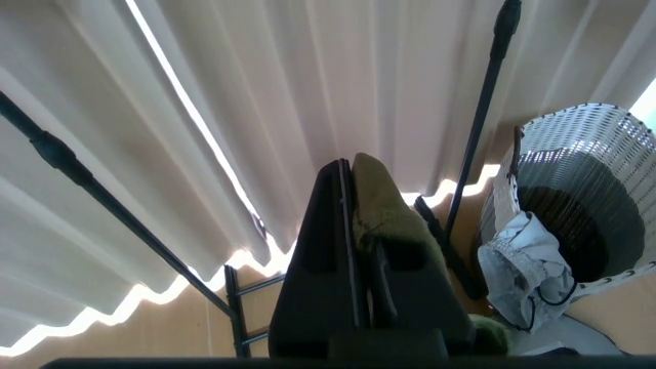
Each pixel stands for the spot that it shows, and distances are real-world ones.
Measured point to point, the point at 160,127 and the point at 254,19 are 12.9 in apart.
The range from the camera to the point at 160,127 is 29.6 in.
The straight-line distance between the point at 595,329 and the point at 325,60 is 41.6 in.
